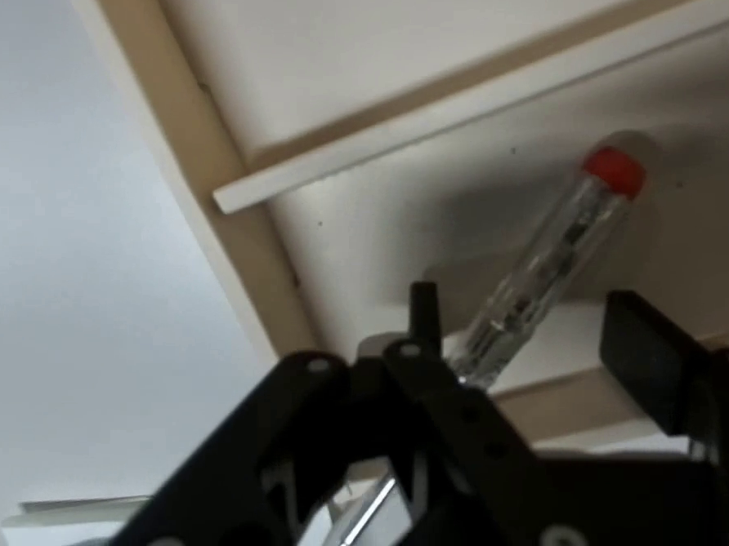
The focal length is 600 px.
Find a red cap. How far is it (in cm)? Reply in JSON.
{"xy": [608, 163], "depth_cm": 14.6}
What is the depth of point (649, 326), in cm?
14.1
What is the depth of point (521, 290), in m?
0.154
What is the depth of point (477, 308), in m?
0.171
